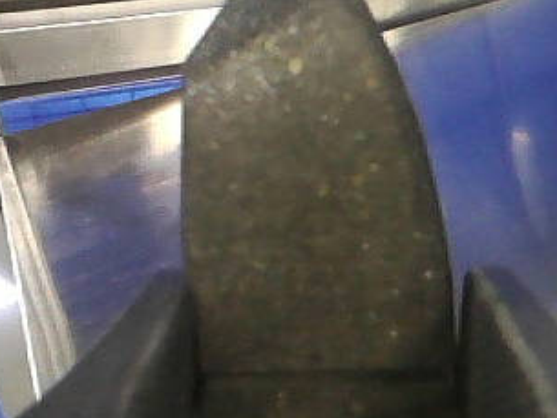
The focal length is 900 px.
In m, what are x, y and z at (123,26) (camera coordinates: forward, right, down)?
(0.607, -0.105, -0.123)

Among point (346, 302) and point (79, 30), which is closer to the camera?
point (346, 302)

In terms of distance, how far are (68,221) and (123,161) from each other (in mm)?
59

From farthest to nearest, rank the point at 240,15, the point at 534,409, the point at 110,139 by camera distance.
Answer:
the point at 110,139, the point at 240,15, the point at 534,409

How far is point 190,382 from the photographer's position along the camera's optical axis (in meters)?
0.114

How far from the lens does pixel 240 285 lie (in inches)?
4.59

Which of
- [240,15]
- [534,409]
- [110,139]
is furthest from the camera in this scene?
[110,139]

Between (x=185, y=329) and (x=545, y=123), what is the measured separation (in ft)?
1.593

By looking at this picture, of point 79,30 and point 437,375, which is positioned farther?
point 79,30

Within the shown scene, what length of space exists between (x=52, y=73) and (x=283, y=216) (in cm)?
52.1

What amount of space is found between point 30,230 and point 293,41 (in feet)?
1.445

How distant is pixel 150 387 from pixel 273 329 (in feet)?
0.086

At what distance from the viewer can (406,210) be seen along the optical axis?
0.378 feet

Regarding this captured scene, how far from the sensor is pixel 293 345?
0.118 meters

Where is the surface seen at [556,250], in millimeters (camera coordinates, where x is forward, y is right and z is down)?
(459, 141, 21)

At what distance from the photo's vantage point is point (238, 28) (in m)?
0.112

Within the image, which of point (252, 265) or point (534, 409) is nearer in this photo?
point (534, 409)

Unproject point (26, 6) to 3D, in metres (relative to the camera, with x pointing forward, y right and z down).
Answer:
(0.622, -0.173, -0.139)

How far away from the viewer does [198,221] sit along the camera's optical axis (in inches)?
4.53

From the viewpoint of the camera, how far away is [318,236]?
0.380ft

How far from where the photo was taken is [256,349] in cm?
11.8

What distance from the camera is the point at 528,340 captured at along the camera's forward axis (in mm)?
98

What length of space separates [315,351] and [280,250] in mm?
14
